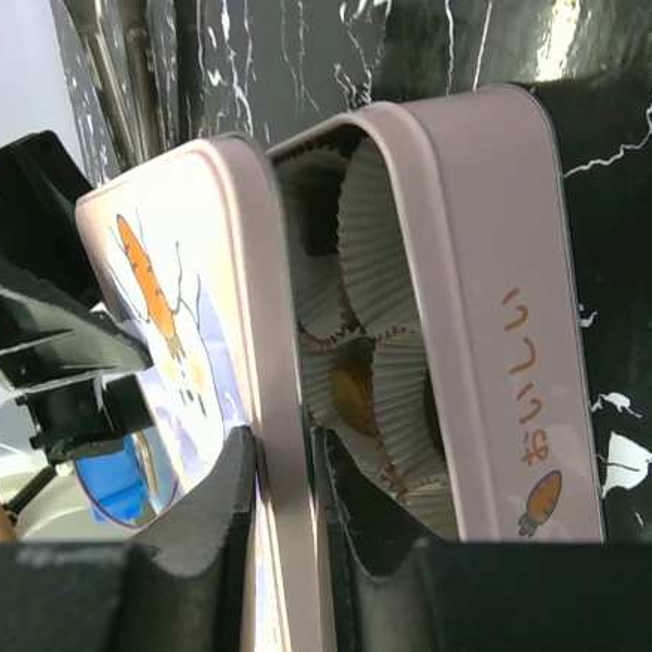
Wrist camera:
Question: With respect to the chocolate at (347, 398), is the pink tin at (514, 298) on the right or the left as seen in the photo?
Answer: Right.

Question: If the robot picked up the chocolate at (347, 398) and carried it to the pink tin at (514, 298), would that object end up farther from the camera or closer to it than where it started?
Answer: Closer.

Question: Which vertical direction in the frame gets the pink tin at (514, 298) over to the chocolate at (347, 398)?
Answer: Down.

